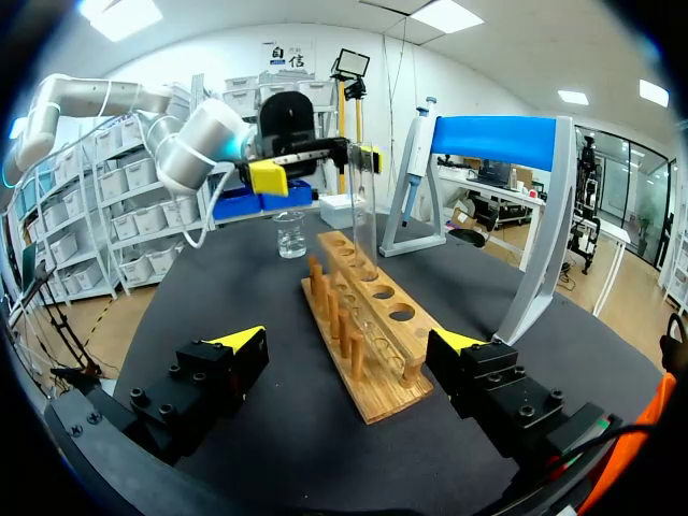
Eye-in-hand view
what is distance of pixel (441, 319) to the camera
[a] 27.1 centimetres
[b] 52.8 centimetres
a

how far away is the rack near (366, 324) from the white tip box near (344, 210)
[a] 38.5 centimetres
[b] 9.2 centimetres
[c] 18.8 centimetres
a

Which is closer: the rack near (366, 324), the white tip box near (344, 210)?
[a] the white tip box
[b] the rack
b

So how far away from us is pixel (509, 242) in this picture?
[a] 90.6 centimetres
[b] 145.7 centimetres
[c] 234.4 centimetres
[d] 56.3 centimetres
c

